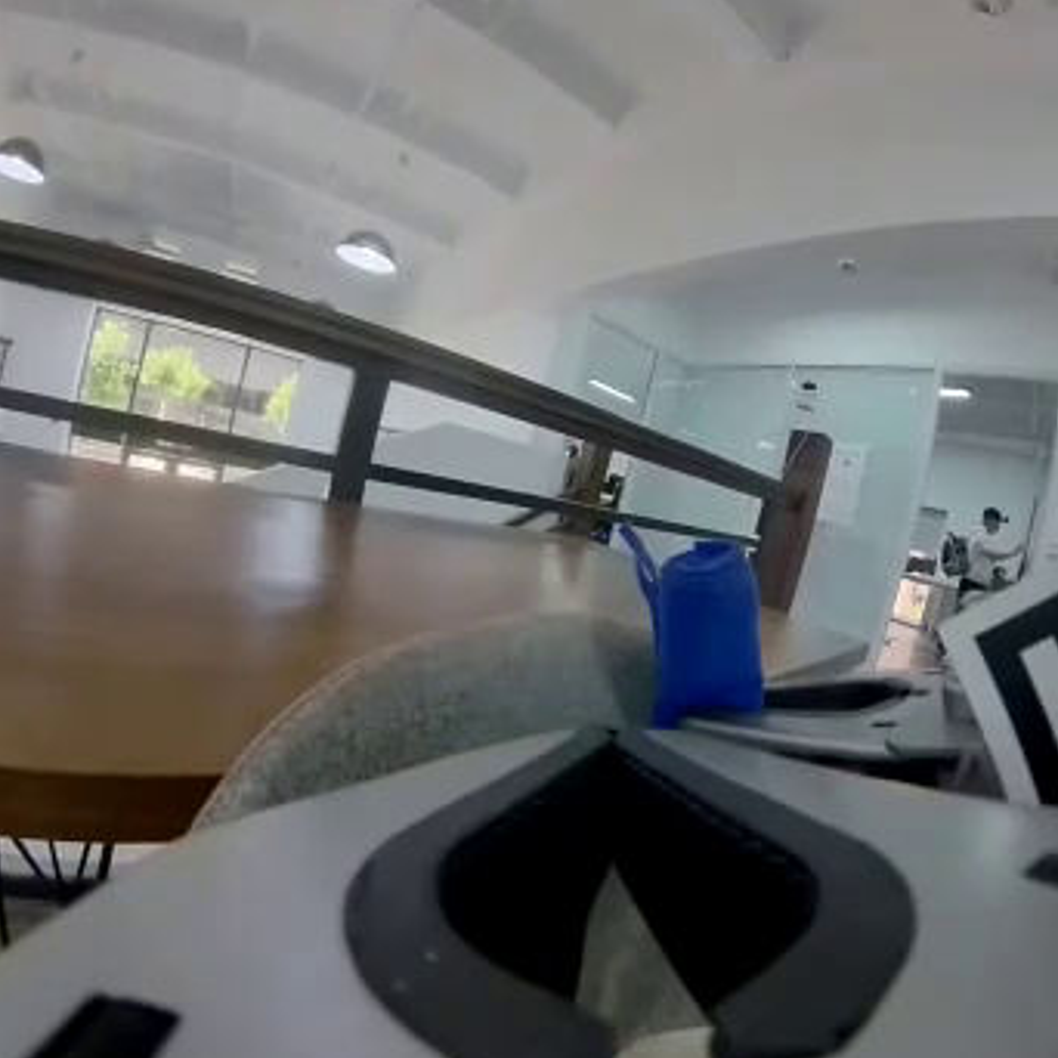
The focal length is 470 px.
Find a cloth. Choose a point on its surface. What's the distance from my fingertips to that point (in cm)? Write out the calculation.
Where the fingertips would meet: at (628, 717), depth ≈ 11.0 cm
Cloth: at (703, 629), depth ≈ 18.5 cm
Ahead = object depth − fingertip depth = 18.5 − 11.0 = 7.5 cm
Right of the fingertips ≈ 3.6 cm
Down from the fingertips ≈ -0.1 cm
Distance = √(ahead² + right² + down²) = √(7.5² + 3.6² + (-0.1)²) = 8.3 cm
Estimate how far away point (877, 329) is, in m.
3.36
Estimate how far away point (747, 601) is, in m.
0.19
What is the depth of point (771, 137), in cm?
205.5
